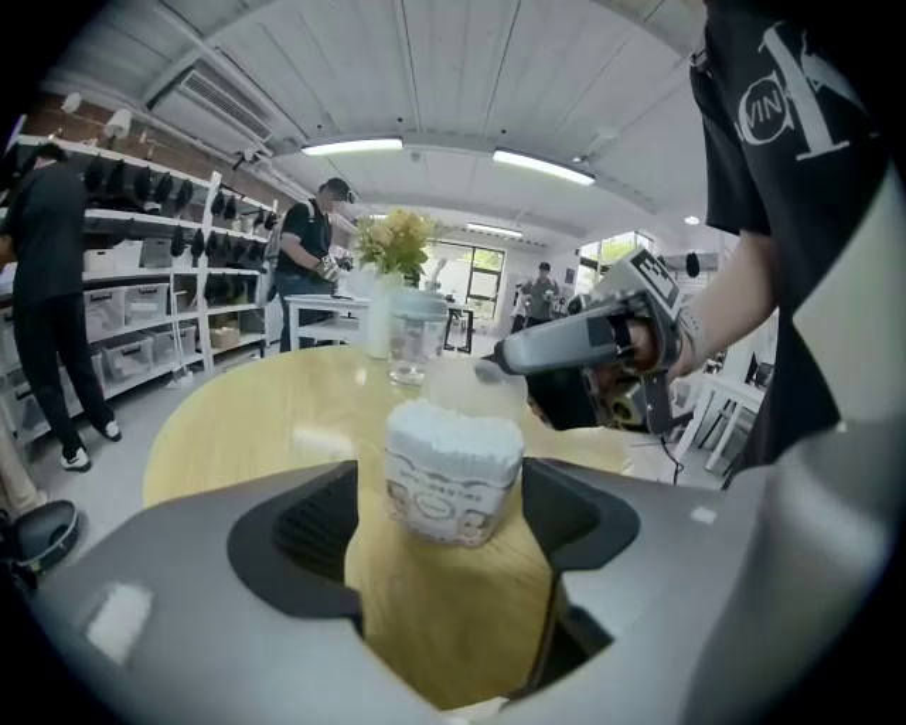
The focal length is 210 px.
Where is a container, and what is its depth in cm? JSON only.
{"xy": [416, 310], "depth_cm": 31.1}
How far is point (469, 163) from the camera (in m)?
2.445
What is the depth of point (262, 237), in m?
1.958
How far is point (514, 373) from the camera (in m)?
0.116
